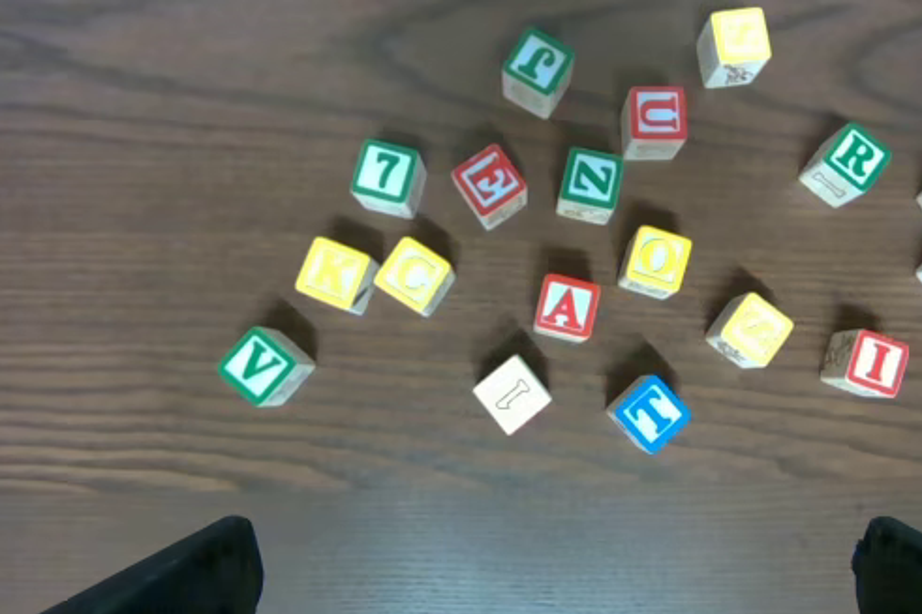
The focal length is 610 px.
- On screen, must the wooden cube @ (733, 38) move down or up to reach the block @ (267, 367)?
- Down.
- As pictured, are the gripper fingers to the left or the right of the wooden cube @ (733, 38)?
- Left.
- In image coordinates, is the end effector's position left of the block @ (267, 367)? Reply YES or NO.
- NO.
